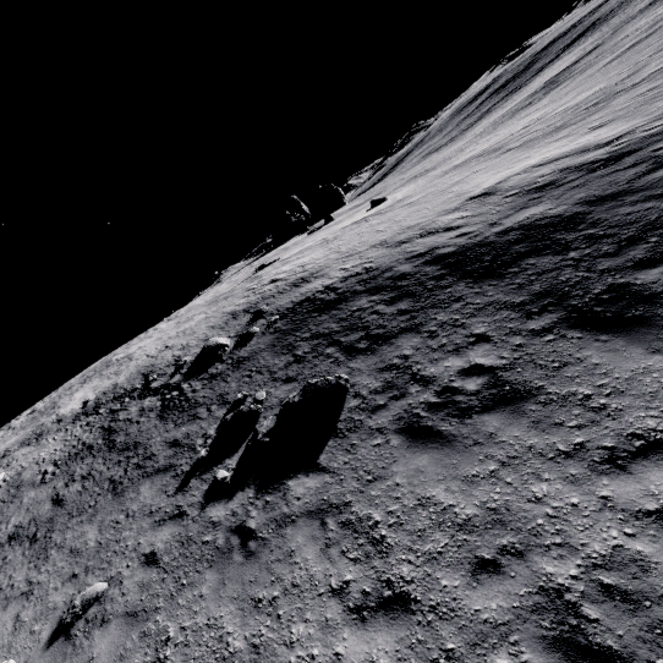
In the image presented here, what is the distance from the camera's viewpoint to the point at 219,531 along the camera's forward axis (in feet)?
26.9

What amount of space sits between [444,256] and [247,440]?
30.3 feet

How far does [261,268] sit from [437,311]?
3183 cm

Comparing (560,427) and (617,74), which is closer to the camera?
(560,427)

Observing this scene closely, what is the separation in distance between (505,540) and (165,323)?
37259 mm

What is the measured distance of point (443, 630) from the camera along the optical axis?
4911 mm

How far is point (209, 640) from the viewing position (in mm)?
6278

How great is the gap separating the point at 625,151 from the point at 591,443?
40.0 feet

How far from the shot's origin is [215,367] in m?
16.0

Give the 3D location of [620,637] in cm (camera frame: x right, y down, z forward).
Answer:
(297, 316, 409)

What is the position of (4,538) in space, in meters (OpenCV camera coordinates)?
(-10.20, 6.45, 11.77)

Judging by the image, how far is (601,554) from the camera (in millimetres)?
4751

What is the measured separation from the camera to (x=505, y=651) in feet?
14.6

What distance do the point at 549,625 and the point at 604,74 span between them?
119ft

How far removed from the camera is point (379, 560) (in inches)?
240

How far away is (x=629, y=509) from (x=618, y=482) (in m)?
0.40

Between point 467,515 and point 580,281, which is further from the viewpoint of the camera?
point 580,281

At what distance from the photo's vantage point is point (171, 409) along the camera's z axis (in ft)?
47.6

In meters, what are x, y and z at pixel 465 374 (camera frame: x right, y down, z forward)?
(2.88, 0.94, 8.55)

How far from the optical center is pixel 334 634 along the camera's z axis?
18.0ft

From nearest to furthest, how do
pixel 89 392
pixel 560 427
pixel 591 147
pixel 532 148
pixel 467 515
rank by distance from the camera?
pixel 467 515 → pixel 560 427 → pixel 591 147 → pixel 532 148 → pixel 89 392

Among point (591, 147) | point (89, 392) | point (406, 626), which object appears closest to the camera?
point (406, 626)

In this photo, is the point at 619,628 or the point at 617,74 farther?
the point at 617,74
